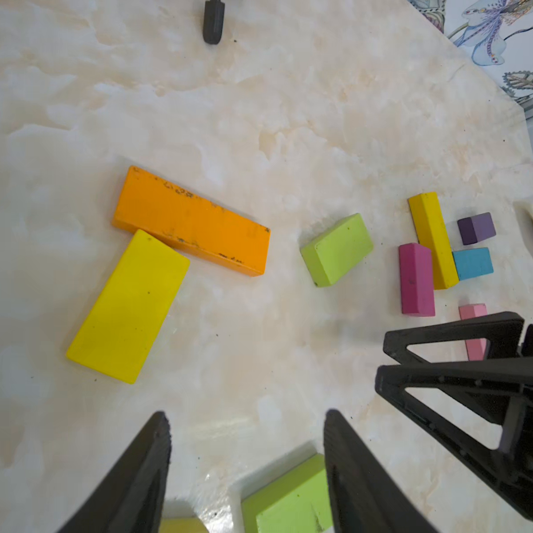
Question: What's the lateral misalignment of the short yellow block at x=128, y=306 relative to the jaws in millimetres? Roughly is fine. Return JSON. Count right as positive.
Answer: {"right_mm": -54}

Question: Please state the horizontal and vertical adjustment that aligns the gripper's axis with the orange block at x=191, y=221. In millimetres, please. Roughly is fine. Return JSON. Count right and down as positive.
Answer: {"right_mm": -30, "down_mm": -34}

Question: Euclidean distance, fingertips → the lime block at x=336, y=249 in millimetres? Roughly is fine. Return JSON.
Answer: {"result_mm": 146}

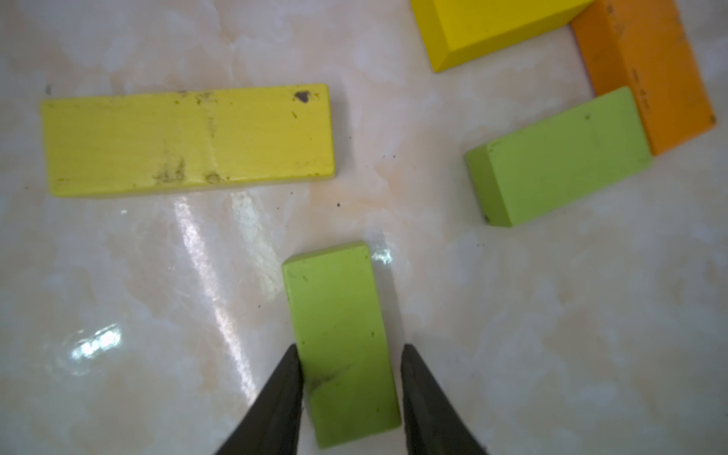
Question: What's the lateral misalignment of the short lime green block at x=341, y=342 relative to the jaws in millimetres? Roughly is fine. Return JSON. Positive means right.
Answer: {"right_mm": -6}

